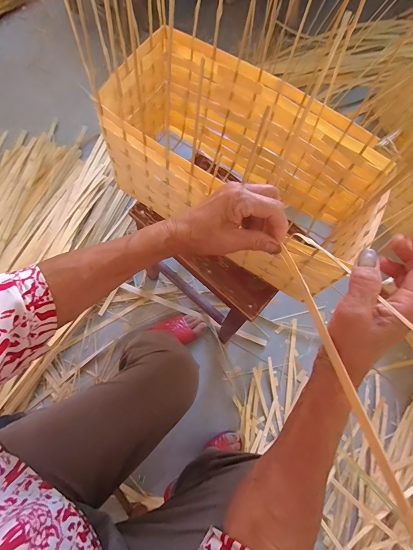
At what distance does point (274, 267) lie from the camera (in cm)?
49.3

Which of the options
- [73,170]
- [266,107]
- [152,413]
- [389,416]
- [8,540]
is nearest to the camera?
[8,540]

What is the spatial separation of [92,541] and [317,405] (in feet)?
0.998

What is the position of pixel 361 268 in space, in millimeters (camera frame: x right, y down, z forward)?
(138, -6, 264)

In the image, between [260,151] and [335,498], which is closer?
[260,151]

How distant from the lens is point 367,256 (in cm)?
26.9

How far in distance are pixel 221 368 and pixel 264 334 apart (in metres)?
0.171

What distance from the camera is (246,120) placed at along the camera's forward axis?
53.2 cm

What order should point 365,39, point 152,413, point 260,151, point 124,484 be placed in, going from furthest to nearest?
point 365,39 → point 124,484 → point 260,151 → point 152,413

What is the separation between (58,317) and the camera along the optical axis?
0.316 meters

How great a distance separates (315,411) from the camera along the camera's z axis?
0.271 m

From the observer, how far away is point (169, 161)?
41.0 centimetres

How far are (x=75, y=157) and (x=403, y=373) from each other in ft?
4.225

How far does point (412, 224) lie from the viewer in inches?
38.82

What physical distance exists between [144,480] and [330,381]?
690 millimetres

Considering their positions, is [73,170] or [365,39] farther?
[365,39]

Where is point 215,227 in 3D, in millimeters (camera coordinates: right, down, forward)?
(9, -51, 321)

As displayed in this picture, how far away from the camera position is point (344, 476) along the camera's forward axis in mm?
791

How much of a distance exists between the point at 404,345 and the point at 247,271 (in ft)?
2.195

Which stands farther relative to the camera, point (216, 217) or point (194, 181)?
point (194, 181)

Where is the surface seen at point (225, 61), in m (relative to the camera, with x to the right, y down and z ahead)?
(0.029, -0.333, 0.462)

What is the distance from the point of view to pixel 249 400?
0.818 meters

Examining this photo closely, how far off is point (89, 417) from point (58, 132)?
1.058 metres
